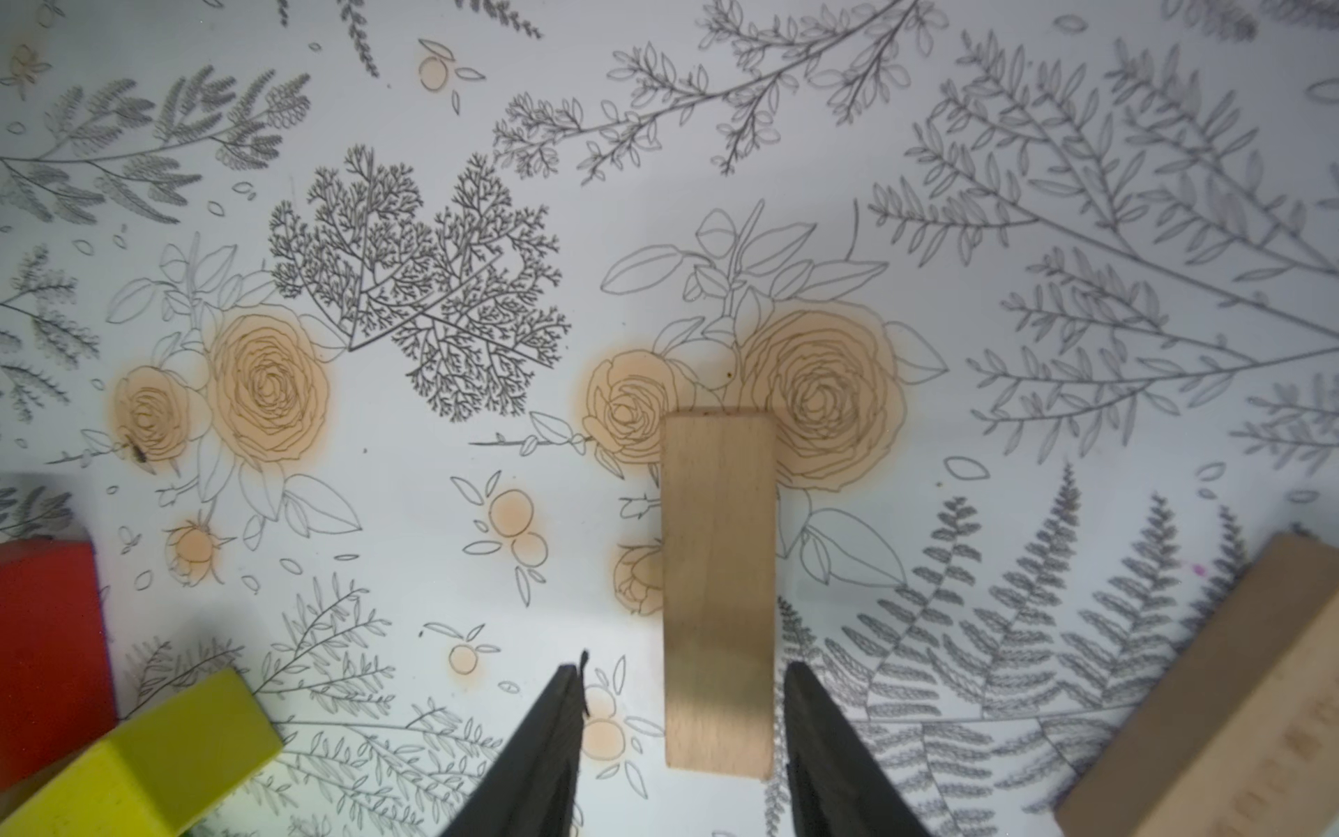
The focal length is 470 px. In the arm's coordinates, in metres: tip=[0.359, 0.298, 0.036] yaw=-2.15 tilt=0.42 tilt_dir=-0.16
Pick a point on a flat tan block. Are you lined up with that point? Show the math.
Flat tan block: at (717, 580)
Where the gripper would land: (686, 660)
Offset right in the picture ≈ 0.007 m
Offset up in the picture ≈ 0.017 m
Picture right, in the arm's axes = (cos(yaw), sin(yaw)) = (cos(-2.15), sin(-2.15)) = (-0.547, -0.837)
Picture up, in the arm's axes = (-sin(yaw), cos(yaw)) = (0.837, -0.547)
Move = offset right × picture right + offset up × picture up = 0.007 × (-0.547, -0.837) + 0.017 × (0.837, -0.547) = (0.010, -0.015) m
Target = tip + move = (0.359, 0.298) + (0.010, -0.015) = (0.369, 0.283) m
Length of the move = √(0.010² + (-0.015)²) = 0.018 m
Lined up (within 0.02 m)? 0.018 < 0.02, so yes
